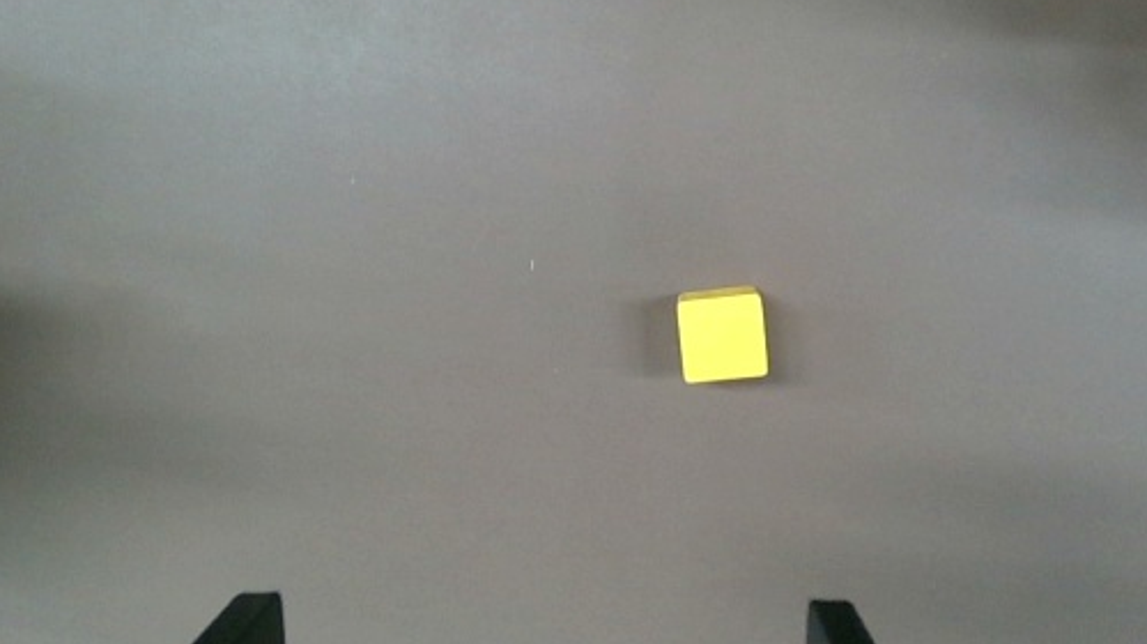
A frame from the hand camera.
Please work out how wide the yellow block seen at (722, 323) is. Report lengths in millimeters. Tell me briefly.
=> Around 48 millimetres, I'd say.
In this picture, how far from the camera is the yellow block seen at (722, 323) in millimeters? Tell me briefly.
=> Looks like 523 millimetres.
